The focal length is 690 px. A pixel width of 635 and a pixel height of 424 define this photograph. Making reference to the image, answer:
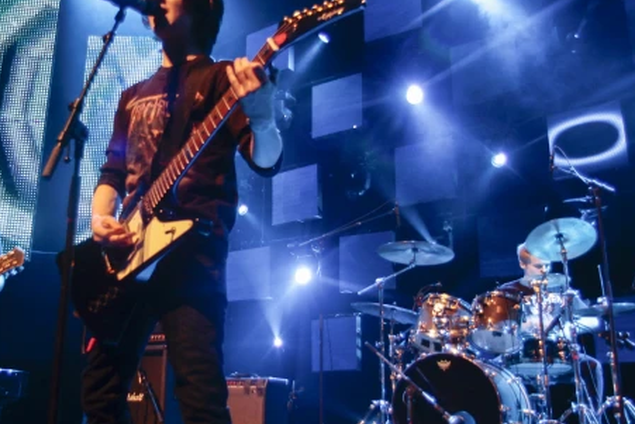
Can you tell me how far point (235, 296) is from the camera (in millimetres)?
7879

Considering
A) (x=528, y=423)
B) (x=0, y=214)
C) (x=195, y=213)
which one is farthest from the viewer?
(x=0, y=214)

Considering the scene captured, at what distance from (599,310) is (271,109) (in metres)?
3.57

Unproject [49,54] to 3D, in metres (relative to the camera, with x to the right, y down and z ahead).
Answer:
(-3.20, -1.90, 7.99)

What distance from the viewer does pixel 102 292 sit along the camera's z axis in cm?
216

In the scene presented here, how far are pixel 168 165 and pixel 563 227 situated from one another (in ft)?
12.4

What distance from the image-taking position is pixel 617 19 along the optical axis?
263 inches

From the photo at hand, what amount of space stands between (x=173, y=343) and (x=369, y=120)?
5901 millimetres

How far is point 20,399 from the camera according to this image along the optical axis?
7.56 m

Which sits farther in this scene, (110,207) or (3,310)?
(3,310)

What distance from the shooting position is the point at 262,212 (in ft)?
26.9

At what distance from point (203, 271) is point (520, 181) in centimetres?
520

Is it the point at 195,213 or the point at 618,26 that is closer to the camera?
the point at 195,213

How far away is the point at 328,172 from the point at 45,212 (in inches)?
131

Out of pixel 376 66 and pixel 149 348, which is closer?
pixel 149 348

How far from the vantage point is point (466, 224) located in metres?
6.93

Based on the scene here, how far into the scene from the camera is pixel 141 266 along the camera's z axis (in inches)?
80.2

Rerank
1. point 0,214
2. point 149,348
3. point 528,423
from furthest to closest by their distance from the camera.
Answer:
point 0,214
point 149,348
point 528,423

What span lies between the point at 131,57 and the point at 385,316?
467 centimetres

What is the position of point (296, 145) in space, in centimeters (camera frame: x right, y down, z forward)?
(-26, -78, 819)

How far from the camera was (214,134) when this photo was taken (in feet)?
7.07

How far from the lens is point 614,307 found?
4.99 meters

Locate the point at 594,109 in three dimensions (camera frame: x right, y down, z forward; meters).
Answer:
(2.45, -0.92, 6.59)
